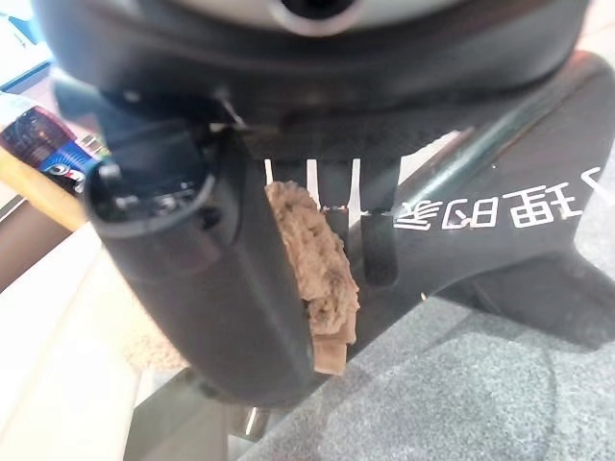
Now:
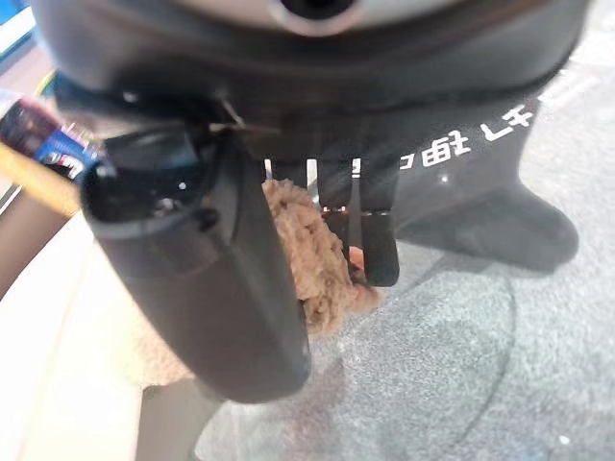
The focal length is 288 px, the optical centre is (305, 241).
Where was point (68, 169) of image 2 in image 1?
[76, 183]
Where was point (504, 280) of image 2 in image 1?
[542, 352]
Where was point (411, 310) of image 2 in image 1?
[432, 373]
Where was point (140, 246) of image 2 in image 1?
on the gripper
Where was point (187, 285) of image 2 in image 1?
on the gripper
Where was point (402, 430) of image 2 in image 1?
out of view
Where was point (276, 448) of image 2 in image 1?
out of view
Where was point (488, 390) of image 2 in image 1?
out of view
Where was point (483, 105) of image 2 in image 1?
on the gripper
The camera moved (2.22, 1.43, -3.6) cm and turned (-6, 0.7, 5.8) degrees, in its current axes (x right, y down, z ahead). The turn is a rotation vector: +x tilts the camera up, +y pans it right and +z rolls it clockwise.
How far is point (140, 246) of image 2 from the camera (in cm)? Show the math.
In image 1: it moves with the camera, so can't triangulate
Depth by eye ≈ 4.9 cm
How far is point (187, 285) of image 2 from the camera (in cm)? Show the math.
In image 1: it moves with the camera, so can't triangulate
Depth by eye ≈ 5.5 cm
